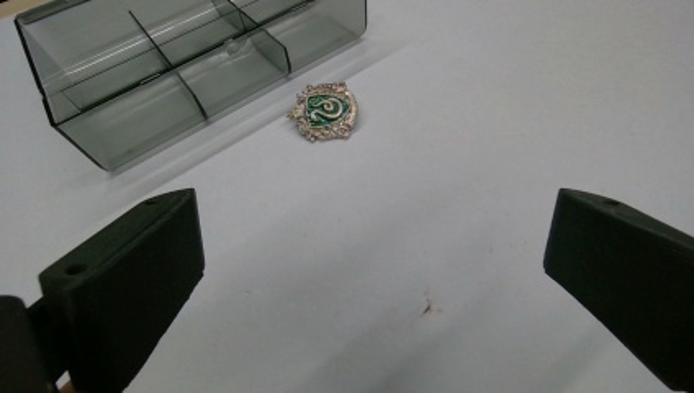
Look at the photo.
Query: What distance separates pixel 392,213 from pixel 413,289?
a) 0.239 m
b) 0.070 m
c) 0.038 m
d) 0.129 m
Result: c
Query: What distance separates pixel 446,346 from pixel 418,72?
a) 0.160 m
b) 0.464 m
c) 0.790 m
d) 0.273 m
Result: a
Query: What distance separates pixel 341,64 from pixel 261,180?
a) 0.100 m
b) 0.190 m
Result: a
